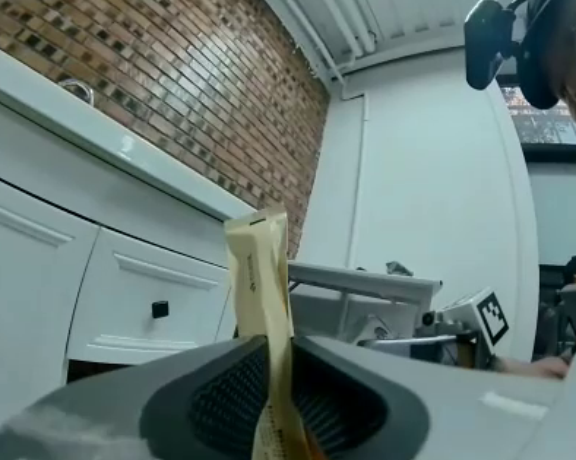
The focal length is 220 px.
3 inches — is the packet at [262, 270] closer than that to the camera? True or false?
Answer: false
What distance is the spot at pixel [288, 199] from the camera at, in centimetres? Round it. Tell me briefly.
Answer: From the lens, the spot at pixel [288, 199] is about 141 centimetres away.
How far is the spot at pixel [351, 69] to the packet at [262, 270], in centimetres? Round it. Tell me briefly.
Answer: Between the spot at pixel [351, 69] and the packet at [262, 270], the distance is 222 centimetres.
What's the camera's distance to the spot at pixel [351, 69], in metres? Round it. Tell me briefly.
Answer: The camera is separated from the spot at pixel [351, 69] by 1.68 metres.
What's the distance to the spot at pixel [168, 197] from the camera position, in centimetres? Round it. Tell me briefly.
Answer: Looking through the camera, the spot at pixel [168, 197] is about 37 centimetres away.
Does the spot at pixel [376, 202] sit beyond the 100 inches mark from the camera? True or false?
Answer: false
